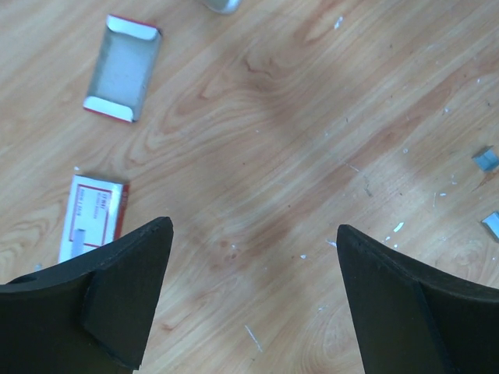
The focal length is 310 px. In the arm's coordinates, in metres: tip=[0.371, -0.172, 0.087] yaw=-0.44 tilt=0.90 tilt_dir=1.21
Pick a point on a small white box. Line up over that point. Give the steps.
Small white box: pixel (97, 200)
Spot straight below the gripper: (263, 217)
Error right in the picture ≈ -0.117 m
Error up in the picture ≈ 0.010 m
Picture right, in the arm's axes = (cos(yaw), sin(yaw)) = (cos(-0.44), sin(-0.44)) = (0.905, -0.426)
Picture up, in the arm's axes = (-sin(yaw), cos(yaw)) = (0.426, 0.905)
Move = error right * picture right + error up * picture up = -0.117 * (0.905, -0.426) + 0.010 * (0.426, 0.905) = (-0.102, 0.059) m
Target = tip + move = (0.371, -0.172) + (-0.102, 0.059) = (0.269, -0.113) m
Length of the move = sqrt((-0.102)^2 + 0.059^2) = 0.118 m
Lined up before the move (within 0.02 m)? 0.118 >= 0.02, so no
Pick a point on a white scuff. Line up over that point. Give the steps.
White scuff: pixel (248, 330)
Spot straight below the gripper: (263, 217)
Error right in the picture ≈ -0.009 m
Error up in the picture ≈ -0.084 m
Picture right, in the arm's axes = (cos(yaw), sin(yaw)) = (cos(-0.44), sin(-0.44)) = (0.905, -0.426)
Picture up, in the arm's axes = (-sin(yaw), cos(yaw)) = (0.426, 0.905)
Move = error right * picture right + error up * picture up = -0.009 * (0.905, -0.426) + (-0.084) * (0.426, 0.905) = (-0.044, -0.072) m
Target = tip + move = (0.371, -0.172) + (-0.044, -0.072) = (0.327, -0.244) m
Length of the move = sqrt((-0.044)^2 + (-0.072)^2) = 0.084 m
Lined up before the move (within 0.02 m)? 0.084 >= 0.02, so no
